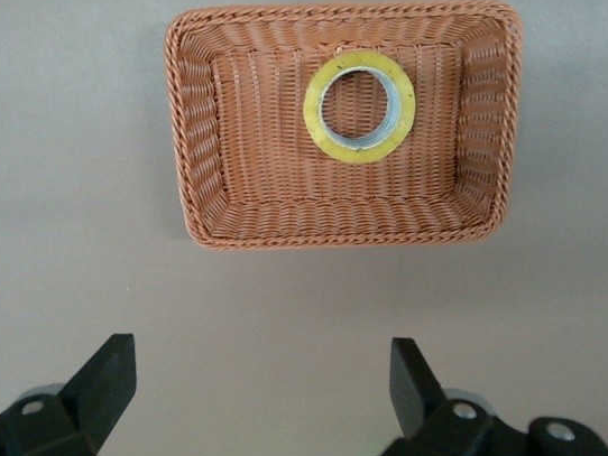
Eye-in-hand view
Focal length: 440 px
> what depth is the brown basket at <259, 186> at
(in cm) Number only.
52.0
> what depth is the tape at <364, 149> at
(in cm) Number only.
45.3
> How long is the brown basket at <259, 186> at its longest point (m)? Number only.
0.348
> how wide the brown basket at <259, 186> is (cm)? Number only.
24.6
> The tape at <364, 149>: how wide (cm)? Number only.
11.2
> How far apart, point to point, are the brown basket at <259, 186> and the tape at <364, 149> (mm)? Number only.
137
